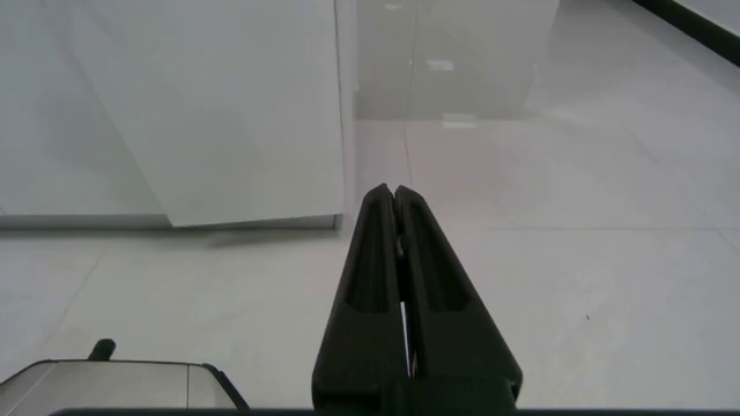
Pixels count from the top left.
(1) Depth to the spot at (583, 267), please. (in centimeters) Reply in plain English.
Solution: Roughly 85.2cm.
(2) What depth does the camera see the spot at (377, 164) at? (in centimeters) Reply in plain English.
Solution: Around 109.3cm.
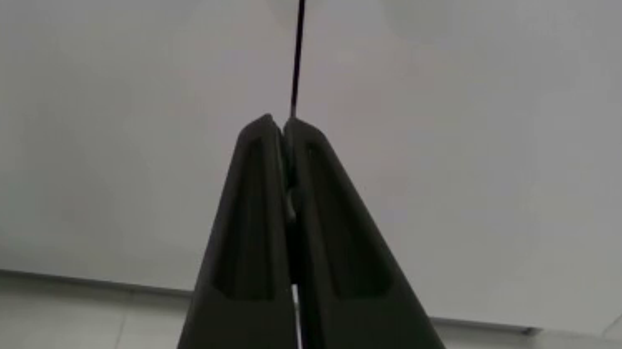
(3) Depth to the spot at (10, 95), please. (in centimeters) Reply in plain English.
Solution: Roughly 44.6cm.
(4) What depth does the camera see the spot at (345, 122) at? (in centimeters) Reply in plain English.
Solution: Around 46.0cm.
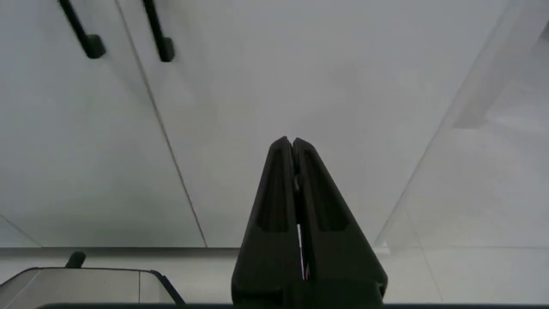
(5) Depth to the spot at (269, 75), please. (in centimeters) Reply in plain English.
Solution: Roughly 31.2cm.
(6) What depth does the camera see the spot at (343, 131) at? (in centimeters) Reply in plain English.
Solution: Around 37.9cm.
